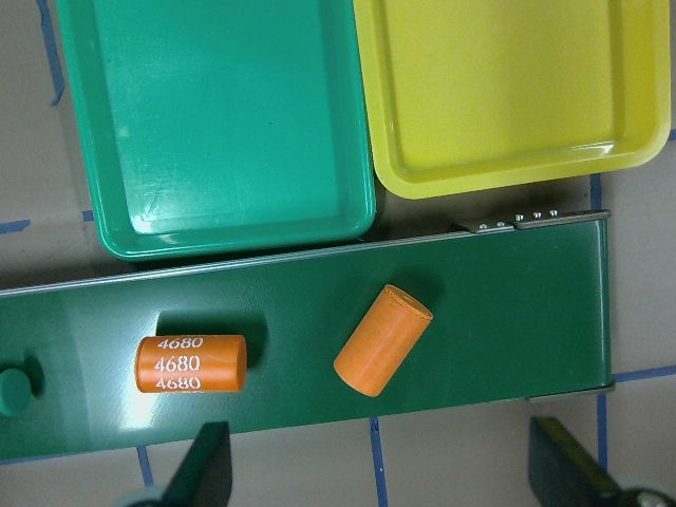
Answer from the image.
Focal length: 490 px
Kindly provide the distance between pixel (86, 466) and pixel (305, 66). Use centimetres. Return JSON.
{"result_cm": 46.5}
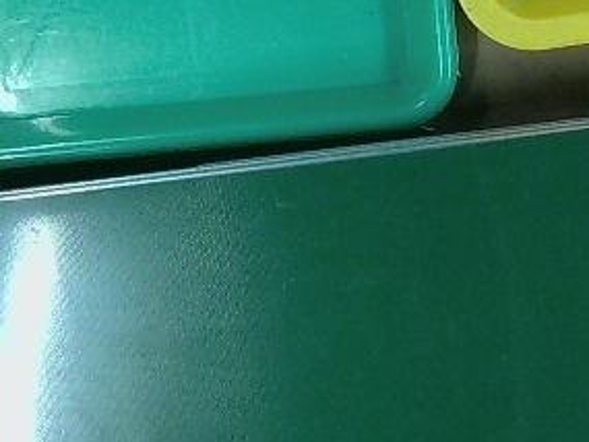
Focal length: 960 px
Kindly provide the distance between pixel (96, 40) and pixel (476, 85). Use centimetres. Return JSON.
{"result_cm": 18.7}
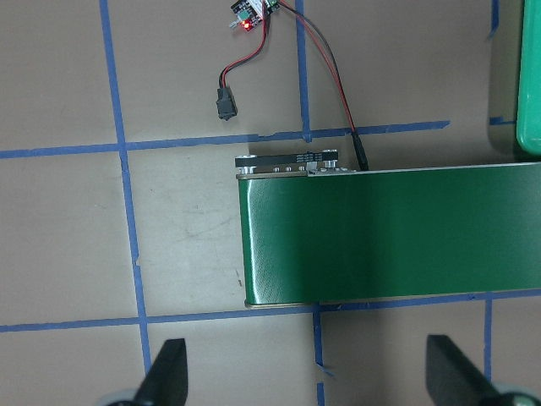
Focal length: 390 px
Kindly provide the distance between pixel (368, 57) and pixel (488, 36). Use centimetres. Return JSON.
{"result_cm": 15.3}
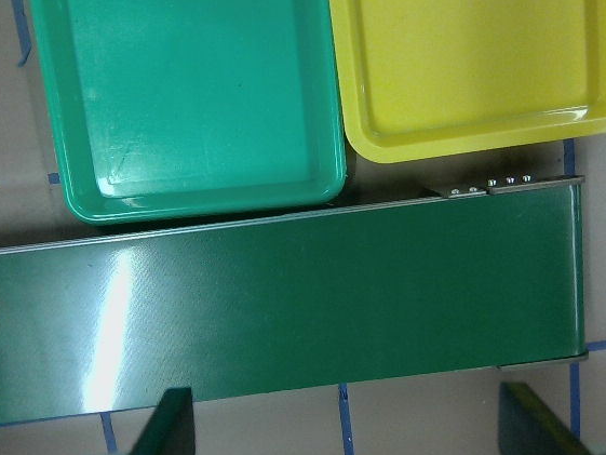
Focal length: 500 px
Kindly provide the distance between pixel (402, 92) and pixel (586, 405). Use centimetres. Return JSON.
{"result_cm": 37.6}
